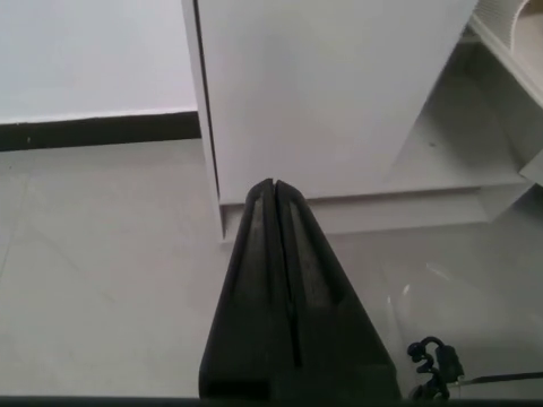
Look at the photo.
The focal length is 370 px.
depth from camera for the point at (77, 200)
In millimetres, please.
624mm.
Checking: how far is the floor at pixel (53, 282) from my camera right now in millimetres?
546mm.
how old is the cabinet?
Can't tell its age from a photo.
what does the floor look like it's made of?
Glossy tile, by the look of it.
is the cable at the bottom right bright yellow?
No, it's black.
distance camera the point at (533, 195)
In millimetres, please.
703mm.
